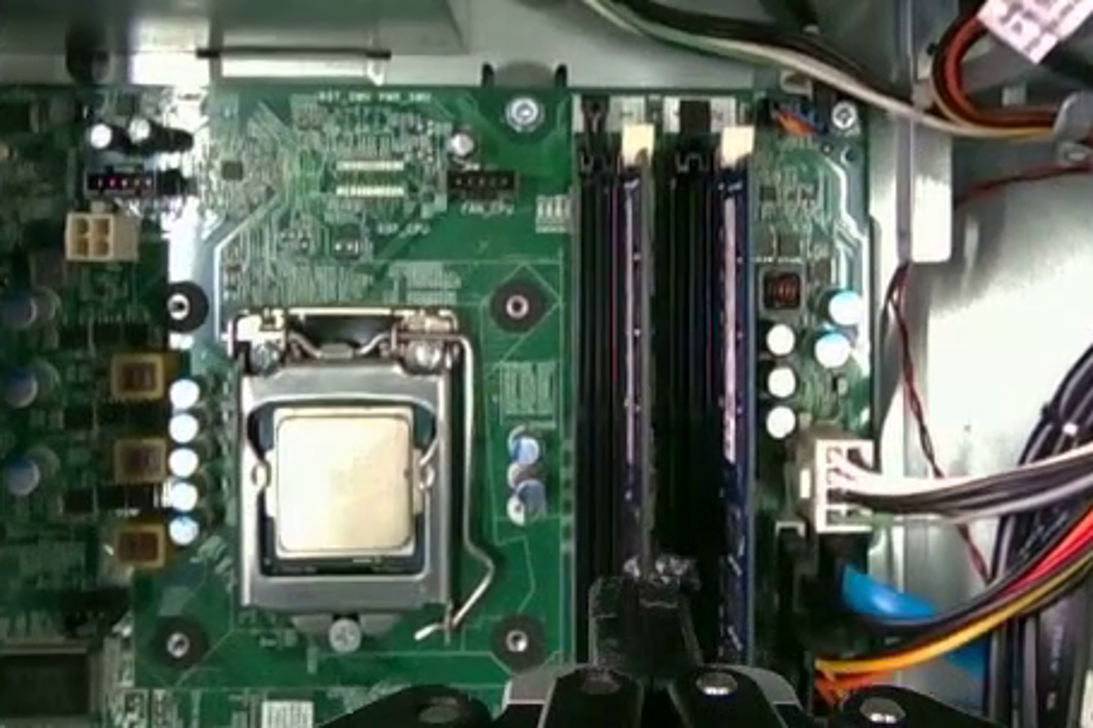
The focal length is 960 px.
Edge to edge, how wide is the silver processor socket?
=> 0.050 m.
